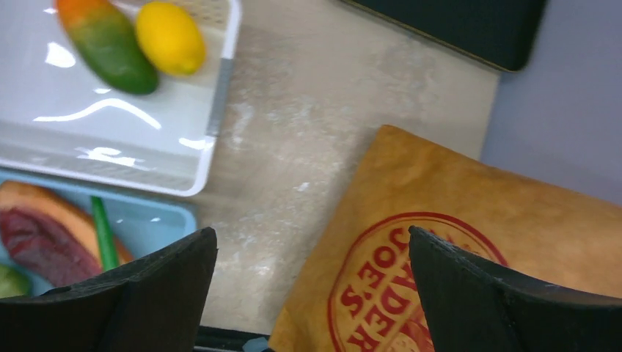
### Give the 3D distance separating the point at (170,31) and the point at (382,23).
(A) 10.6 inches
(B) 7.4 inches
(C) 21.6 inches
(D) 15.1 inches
(A)

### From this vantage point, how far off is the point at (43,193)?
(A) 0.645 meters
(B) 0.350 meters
(B)

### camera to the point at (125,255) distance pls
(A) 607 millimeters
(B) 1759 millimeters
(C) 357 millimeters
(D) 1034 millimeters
(C)

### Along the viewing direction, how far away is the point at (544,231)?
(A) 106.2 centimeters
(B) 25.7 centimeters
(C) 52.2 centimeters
(B)

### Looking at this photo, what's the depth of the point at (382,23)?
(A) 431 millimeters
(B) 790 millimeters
(A)

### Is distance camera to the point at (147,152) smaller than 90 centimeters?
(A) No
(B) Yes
(B)

